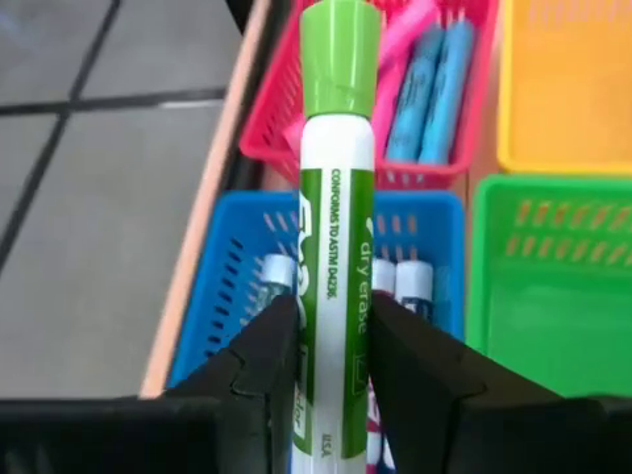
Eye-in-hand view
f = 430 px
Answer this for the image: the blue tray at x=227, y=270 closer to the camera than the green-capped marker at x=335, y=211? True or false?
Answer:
false
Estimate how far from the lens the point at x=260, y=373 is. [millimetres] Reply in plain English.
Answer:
The point at x=260, y=373 sits about 64 mm away.
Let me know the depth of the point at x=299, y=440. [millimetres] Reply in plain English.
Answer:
The depth is 94 mm.
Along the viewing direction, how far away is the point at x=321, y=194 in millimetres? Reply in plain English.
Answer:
Roughly 90 mm.
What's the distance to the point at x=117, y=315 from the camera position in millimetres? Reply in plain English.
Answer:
The point at x=117, y=315 sits about 1184 mm away.
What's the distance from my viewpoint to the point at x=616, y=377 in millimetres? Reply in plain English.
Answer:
About 183 mm.
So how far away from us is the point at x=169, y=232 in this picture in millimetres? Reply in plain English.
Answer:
1261 mm or so.
